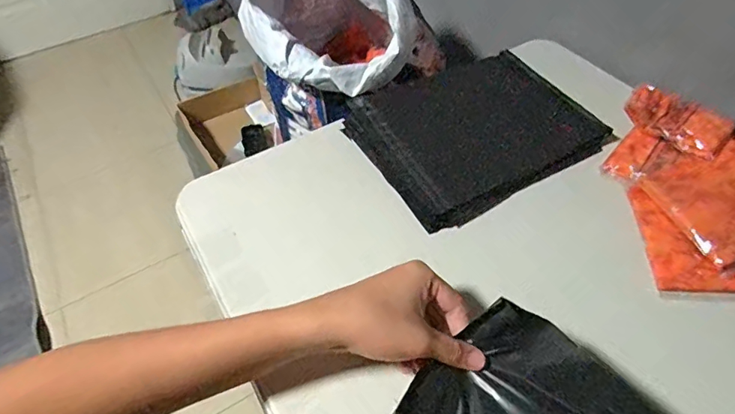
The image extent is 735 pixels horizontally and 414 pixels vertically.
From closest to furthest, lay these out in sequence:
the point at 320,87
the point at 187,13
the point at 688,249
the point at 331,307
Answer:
the point at 331,307
the point at 688,249
the point at 320,87
the point at 187,13

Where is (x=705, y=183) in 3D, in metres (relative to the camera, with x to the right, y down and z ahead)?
(0.345, -0.024, 0.480)

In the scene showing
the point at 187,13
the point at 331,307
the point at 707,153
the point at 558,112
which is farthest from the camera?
the point at 187,13

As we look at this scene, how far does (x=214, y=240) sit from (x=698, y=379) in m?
0.497

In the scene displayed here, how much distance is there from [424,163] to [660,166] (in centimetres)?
26.2

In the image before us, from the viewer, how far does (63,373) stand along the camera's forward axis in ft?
1.048

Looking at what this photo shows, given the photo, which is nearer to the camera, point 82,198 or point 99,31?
point 82,198

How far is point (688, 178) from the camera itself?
1.612ft

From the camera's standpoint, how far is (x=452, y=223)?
19.46 inches

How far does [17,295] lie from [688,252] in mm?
1677

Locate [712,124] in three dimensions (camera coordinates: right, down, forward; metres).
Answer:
(0.378, -0.090, 0.516)

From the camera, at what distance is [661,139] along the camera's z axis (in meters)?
0.543

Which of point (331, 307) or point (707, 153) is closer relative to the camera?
point (331, 307)

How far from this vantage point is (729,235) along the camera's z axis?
443mm

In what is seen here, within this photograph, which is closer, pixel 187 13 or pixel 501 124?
pixel 501 124

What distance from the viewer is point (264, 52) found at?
2.119 ft

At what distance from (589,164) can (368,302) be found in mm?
343

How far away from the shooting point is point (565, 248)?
1.732 ft

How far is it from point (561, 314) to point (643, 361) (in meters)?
0.085

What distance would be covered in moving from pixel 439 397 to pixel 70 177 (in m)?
1.749

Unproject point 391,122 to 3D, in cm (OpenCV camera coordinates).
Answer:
(2.9, -10.4, 57.8)

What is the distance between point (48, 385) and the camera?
0.315 metres

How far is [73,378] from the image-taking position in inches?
12.58
